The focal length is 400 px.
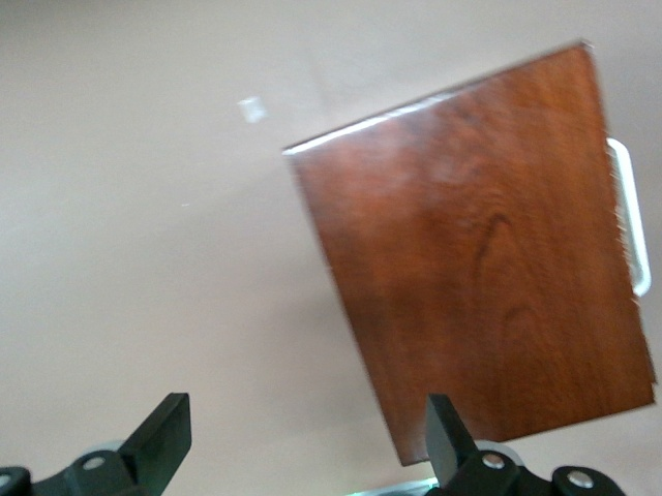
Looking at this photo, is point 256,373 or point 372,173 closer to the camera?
point 372,173

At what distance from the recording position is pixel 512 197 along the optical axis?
0.34 meters

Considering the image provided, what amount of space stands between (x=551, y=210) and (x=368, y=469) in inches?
20.68

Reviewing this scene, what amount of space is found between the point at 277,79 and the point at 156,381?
1.647ft

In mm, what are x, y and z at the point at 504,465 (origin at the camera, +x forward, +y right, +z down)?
(101, 43, 54)

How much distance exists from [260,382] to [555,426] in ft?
1.36

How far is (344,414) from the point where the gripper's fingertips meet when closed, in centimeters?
51.6

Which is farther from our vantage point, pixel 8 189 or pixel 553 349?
pixel 8 189

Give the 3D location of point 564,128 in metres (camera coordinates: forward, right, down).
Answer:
(0.327, 0.189, -0.102)

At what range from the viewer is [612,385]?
0.38 m

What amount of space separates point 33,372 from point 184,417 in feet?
2.25

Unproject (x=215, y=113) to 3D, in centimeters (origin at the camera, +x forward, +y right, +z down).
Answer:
(53.9, -16.0, -18.8)

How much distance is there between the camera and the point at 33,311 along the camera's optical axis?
0.63 metres

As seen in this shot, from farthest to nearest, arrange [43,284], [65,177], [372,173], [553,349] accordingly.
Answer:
[43,284]
[65,177]
[553,349]
[372,173]

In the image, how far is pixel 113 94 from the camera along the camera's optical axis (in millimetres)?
541

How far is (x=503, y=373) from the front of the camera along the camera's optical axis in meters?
0.38

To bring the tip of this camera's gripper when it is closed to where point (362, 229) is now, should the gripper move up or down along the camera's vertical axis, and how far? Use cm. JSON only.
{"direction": "up", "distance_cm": 8.2}

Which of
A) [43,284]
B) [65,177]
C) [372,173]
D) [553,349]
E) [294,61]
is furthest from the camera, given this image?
[43,284]

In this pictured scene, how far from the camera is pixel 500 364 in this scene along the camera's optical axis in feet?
1.25

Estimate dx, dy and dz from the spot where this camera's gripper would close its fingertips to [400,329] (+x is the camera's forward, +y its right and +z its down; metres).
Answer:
(0.213, 0.073, 0.010)

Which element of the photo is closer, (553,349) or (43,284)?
(553,349)

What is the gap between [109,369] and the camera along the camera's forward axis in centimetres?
64.6

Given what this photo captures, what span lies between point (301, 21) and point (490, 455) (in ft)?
1.76

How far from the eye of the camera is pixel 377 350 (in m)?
0.39

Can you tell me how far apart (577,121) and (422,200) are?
0.457 feet

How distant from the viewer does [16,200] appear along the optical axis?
0.59m

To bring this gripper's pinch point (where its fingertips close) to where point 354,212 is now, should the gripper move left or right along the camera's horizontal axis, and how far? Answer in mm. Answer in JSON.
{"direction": "right", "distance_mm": 28}
